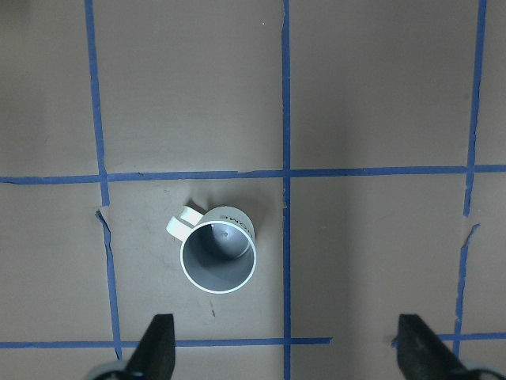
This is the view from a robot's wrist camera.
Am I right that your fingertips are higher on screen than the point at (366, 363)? Yes.
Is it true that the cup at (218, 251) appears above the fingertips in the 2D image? Yes.
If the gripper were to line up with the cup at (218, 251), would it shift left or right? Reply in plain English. Pretty sure it's left.
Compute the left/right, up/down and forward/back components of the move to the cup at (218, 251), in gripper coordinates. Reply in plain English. Move 6.4 cm to the left, 6.1 cm down and 32.9 cm forward.
